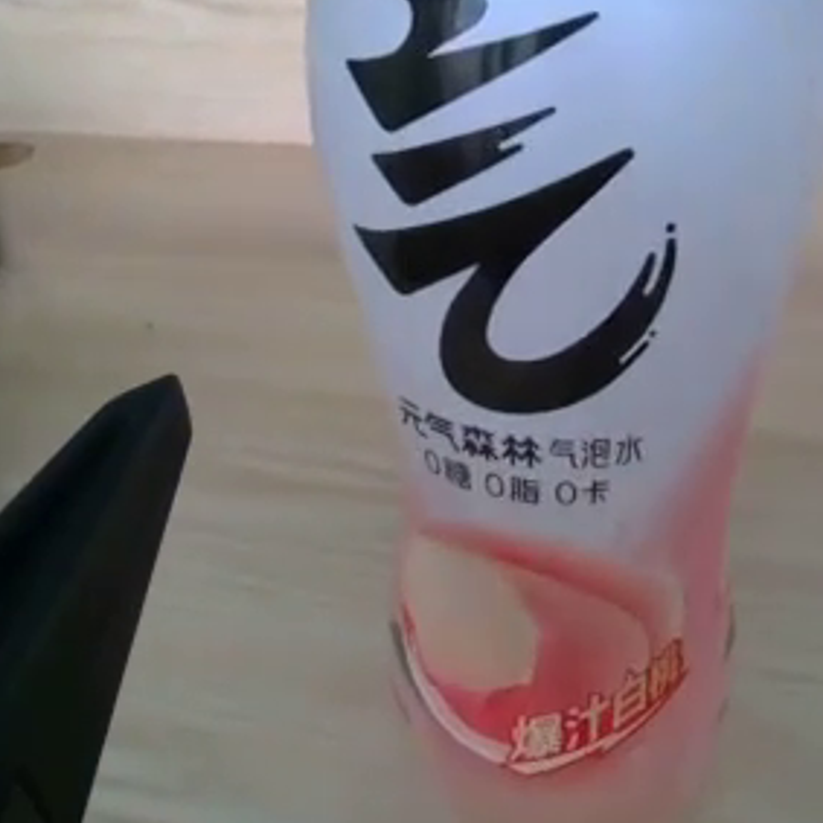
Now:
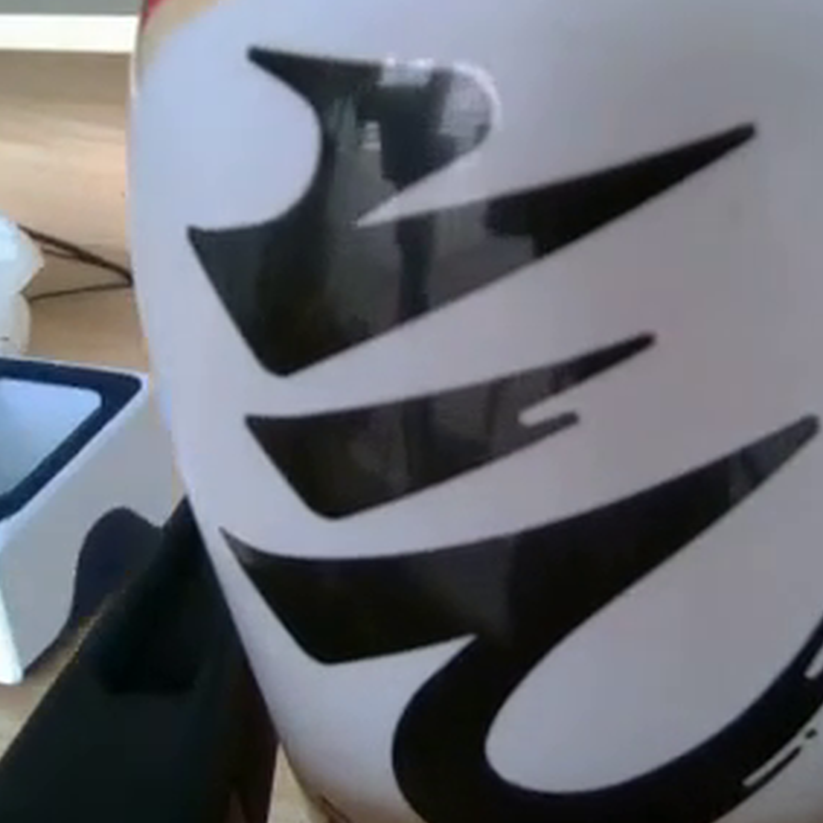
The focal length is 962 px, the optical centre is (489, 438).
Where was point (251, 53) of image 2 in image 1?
moved
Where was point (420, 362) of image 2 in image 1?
moved
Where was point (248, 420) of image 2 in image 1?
moved
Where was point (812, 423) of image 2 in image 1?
moved
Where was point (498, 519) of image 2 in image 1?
moved
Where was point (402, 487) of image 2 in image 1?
moved
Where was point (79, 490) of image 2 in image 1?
out of view
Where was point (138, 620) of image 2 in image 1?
on the gripper
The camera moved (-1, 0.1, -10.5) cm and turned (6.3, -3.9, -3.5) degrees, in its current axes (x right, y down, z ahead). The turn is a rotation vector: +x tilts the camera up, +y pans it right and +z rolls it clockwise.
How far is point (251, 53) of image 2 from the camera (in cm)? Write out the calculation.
In image 1: it moved, so can't triangulate
Estimated depth: about 5.6 cm
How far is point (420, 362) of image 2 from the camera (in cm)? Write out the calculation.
In image 1: it moved, so can't triangulate
Estimated depth: about 5.8 cm
